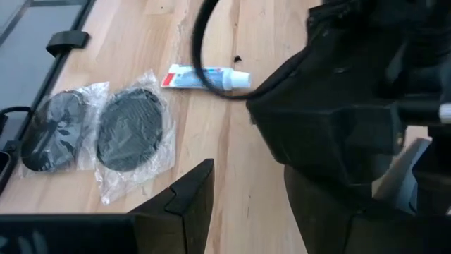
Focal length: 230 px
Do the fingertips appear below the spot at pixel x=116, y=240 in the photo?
no
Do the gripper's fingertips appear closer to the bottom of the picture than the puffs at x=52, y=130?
yes
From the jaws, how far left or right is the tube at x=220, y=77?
left 1.9 cm
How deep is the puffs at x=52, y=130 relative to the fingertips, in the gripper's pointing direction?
13.0 cm
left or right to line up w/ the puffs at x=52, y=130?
left
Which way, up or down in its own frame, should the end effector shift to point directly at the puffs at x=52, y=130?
down
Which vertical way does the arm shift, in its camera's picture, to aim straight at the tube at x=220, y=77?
up
